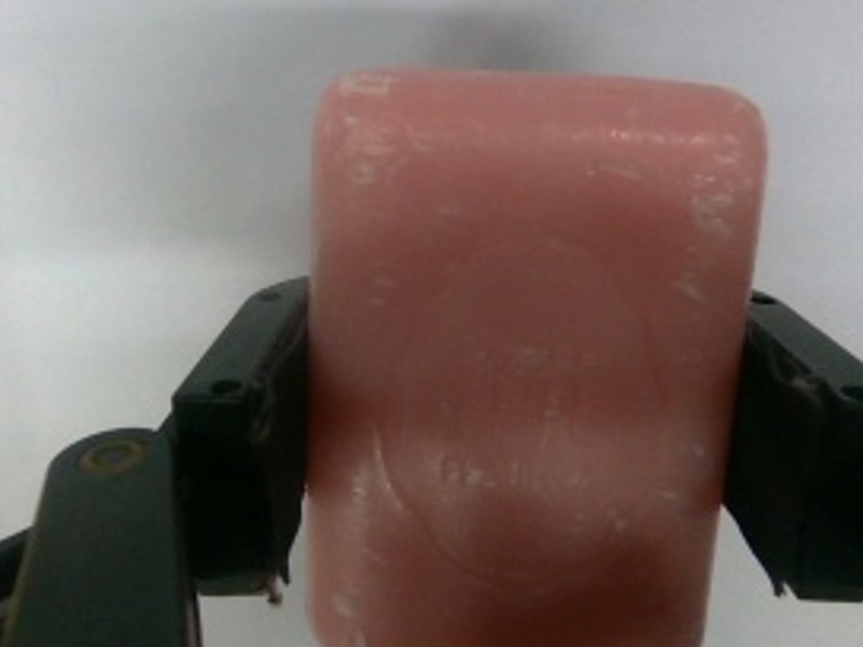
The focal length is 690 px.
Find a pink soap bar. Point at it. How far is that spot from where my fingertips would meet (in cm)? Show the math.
Where the fingertips would meet: at (491, 337), depth: about 11.2 cm
Pink soap bar: at (537, 198), depth: about 7.1 cm
Forward = object depth - fingertip depth = 7.1 - 11.2 = -4.1 cm
Right of the fingertips: about 0.2 cm
Down from the fingertips: about -1.7 cm
Distance = sqrt(forward^2 + right^2 + down^2) = sqrt((-4.1)^2 + 0.2^2 + (-1.7)^2) = 4.4 cm
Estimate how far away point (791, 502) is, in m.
0.07
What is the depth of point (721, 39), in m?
0.12
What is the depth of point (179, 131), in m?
0.12
